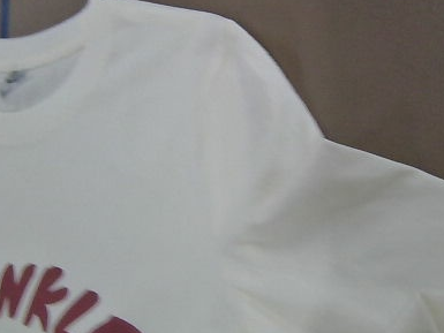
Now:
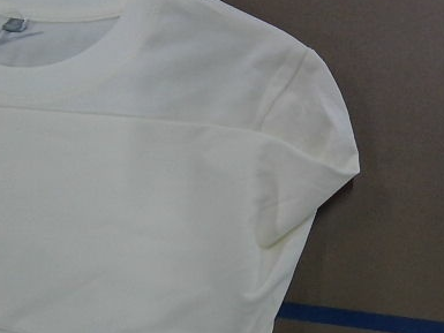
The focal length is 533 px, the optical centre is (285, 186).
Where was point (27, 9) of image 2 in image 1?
[21, 61]
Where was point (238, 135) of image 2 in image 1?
[189, 122]
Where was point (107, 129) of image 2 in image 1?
[87, 145]
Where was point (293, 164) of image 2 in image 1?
[239, 136]
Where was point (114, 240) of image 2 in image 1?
[103, 243]
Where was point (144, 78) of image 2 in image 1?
[110, 92]
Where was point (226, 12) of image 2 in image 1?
[165, 11]
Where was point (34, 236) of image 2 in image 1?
[45, 253]
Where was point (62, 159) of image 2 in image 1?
[58, 180]
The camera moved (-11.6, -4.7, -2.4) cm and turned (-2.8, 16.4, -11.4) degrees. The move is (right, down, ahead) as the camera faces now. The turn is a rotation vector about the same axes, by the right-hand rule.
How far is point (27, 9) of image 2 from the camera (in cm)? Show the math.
Same point in image 1: (21, 61)
Lens distortion: small
Corrected for the turn = (21, 61) rotated by (2.8, -16.4, 11.4) degrees = (-170, -76)
Disparity in x = -170 - 27 = -197 px
Pixels from centre = -170 - 285 = -455 px
Depth = (focal length * move right - pixels from centre * move ahead) / disparity = (533 * (-11.6) - (-455) * (-2.4)) / (-197) = (-6182.8 - 1092) / (-197) = -7274.8 / (-197) = 36.9 cm
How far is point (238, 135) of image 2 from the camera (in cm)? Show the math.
Same point in image 1: (189, 122)
Lens distortion: small
Corrected for the turn = (189, 122) rotated by (2.8, -16.4, 11.4) degrees = (37, 52)
Disparity in x = 37 - 238 = -201 px
Pixels from centre = 37 - 285 = -248 px
Depth = (focal length * move right - pixels from centre * move ahead) / disparity = (533 * (-11.6) - (-248) * (-2.4)) / (-201) = (-6182.8 - 595.2) / (-201) = -6778 / (-201) = 33.7 cm
